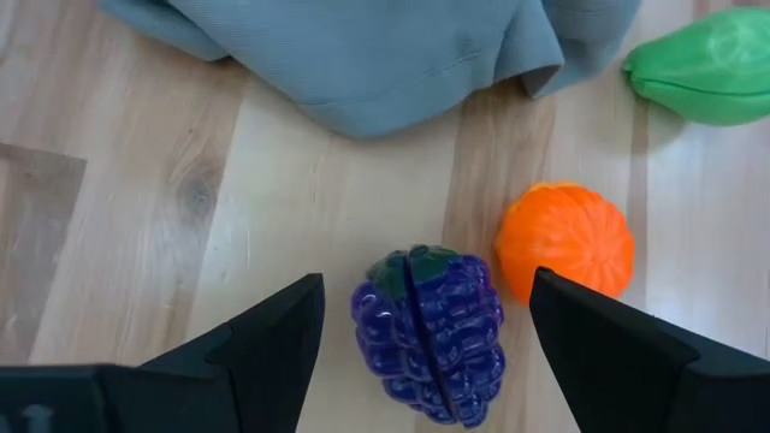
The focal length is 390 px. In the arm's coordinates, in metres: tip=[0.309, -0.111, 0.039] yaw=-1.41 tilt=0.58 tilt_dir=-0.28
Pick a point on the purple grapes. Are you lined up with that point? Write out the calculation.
Purple grapes: pixel (428, 333)
Where the gripper would land: (419, 288)
Gap right in the image ≈ 0.003 m
Gap up in the image ≈ -0.014 m
Image right, in the arm's axes = (cos(yaw), sin(yaw)) = (cos(-1.41), sin(-1.41)) = (0.160, -0.987)
Image up, in the arm's axes = (-sin(yaw), cos(yaw)) = (0.987, 0.160)
Move = gap right × image right + gap up × image up = 0.003 × (0.160, -0.987) + (-0.014) × (0.987, 0.160) = (-0.013, -0.005) m
New position = tip + move = (0.309, -0.111) + (-0.013, -0.005) = (0.296, -0.116) m
Distance to move = √((-0.013)² + (-0.005)²) = 0.014 m
Lined up (within 0.02 m)? 0.014 < 0.02, so yes
